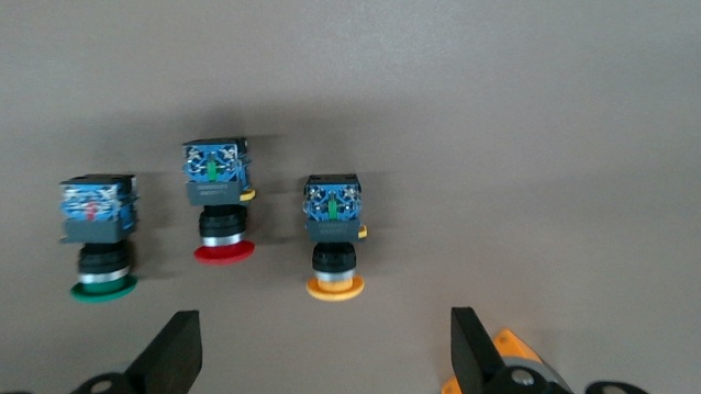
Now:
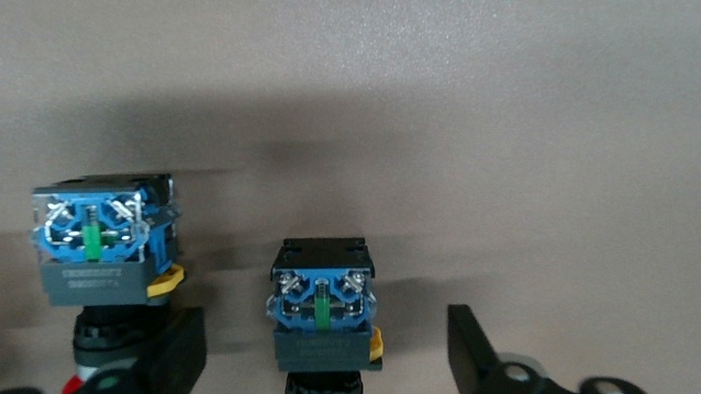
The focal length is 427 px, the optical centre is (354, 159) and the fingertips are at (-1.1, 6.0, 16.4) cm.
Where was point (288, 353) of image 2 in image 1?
[314, 232]
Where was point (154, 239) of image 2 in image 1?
[241, 172]
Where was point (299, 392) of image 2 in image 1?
[320, 255]
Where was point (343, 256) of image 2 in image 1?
[343, 180]
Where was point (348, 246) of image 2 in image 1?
[347, 176]
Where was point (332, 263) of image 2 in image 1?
[337, 182]
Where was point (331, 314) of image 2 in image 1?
[337, 210]
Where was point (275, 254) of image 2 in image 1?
[305, 181]
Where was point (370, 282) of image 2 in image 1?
[358, 193]
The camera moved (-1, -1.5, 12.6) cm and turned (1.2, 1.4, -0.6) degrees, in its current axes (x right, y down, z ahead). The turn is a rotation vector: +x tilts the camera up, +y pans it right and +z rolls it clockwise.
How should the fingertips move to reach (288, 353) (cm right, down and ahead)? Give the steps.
Match in image 1: (314, 232)
Lens distortion: small
Corrected for the turn = (314, 232) rotated by (-1.2, -1.4, 0.6) degrees = (302, 241)
Disparity in y = 241 − 353 = -112 px
Pixels from centre = 241 − 159 = 82 px
Depth = (focal length × move down − pixels from centre × move ahead) ÷ disparity = (427 × (-1.5) − 82 × 12.6) ÷ (-112) = (-640.5 − 1033.2) ÷ (-112) = -1673.7 ÷ (-112) = 14.9 cm
Right of the camera = (x − centre x) × depth ÷ focal length = (288 − 354) × 14.9 ÷ 427 = -2.3 cm
Down from the camera = (y − centre y) × depth ÷ focal length = (353 − 159) × 14.9 ÷ 427 = 6.8 cm
From the fingertips = (right, down, depth) − fingertips = (-2.3, 6.8, 14.9) − (-1.1, 6.0, 16.4) = (-1.2, 0.8, -1.5) cm
Between the fingers? yes
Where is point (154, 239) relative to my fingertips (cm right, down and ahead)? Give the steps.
Match in image 1: (241, 172)
Lens distortion: small
Corrected for the turn = (241, 172) rotated by (-1.2, -1.4, 0.6) degrees = (229, 180)
Disparity in x = 229 − 154 = 75 px
Pixels from centre = 229 − 354 = -125 px
Depth = (focal length × move right − pixels from centre × move ahead) ÷ disparity = (427 × (-1) − (-125) × 12.6) ÷ 75 = (-427 − (-1575)) ÷ 75 = 1148 ÷ 75 = 15.3 cm
Right of the camera = (x − centre x) × depth ÷ focal length = (154 − 354) × 15.3 ÷ 427 = -7.2 cm
Down from the camera = (y − centre y) × depth ÷ focal length = (239 − 159) × 15.3 ÷ 427 = 2.9 cm
From the fingertips = (right, down, depth) − fingertips = (-7.2, 2.9, 15.3) − (-1.1, 6.0, 16.4) = (-6.1, -3.1, -1.1) cm
Between the fingers? no
